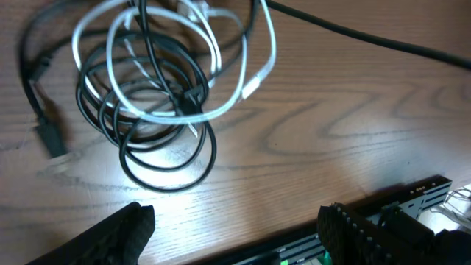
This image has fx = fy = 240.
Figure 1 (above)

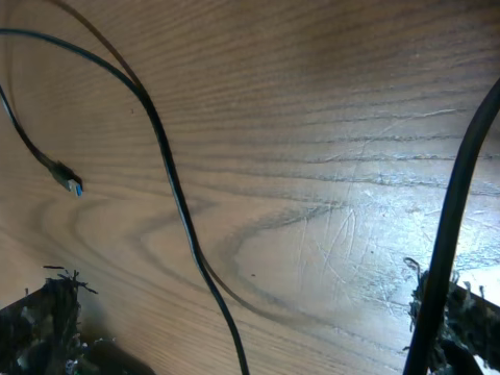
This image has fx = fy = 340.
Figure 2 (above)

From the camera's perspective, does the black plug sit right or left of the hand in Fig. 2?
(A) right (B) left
B

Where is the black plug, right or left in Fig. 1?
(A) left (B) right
A

